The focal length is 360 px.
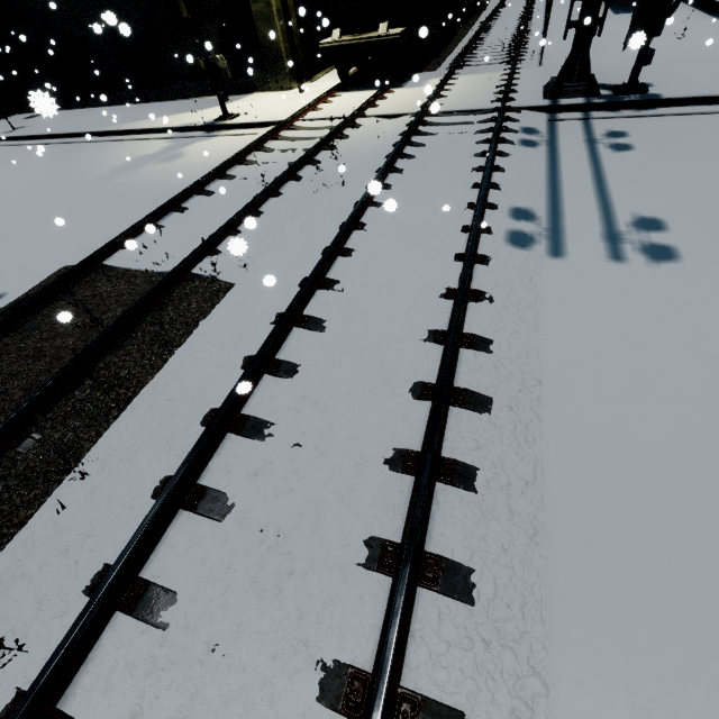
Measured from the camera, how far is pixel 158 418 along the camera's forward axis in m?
3.95

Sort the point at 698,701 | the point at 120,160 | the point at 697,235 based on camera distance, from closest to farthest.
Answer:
the point at 698,701 → the point at 697,235 → the point at 120,160

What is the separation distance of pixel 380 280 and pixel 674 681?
461cm

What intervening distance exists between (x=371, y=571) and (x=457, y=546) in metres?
0.67

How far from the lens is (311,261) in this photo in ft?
18.7

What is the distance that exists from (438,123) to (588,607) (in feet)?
35.2

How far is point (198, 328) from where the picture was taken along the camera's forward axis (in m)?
5.13

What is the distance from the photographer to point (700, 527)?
8.96 feet

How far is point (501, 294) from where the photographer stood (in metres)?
4.64

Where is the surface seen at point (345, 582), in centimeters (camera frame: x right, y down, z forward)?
(-10, 162, 262)

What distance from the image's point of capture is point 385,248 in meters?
5.72

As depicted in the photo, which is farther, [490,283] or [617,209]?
[617,209]

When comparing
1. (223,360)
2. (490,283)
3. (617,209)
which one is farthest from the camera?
(617,209)

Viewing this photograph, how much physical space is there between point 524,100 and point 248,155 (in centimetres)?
766

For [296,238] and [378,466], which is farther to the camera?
[296,238]

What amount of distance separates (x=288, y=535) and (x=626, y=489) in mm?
2828

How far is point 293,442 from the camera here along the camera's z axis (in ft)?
11.6

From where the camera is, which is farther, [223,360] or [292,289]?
[292,289]

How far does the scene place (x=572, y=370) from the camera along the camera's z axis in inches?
152

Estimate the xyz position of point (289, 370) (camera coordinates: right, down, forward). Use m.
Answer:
(-0.81, 0.12, 4.14)

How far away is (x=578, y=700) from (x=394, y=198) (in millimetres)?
7052

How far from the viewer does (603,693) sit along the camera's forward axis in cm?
221

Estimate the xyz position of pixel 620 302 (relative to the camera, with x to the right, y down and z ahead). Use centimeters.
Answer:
(324, -70, 446)
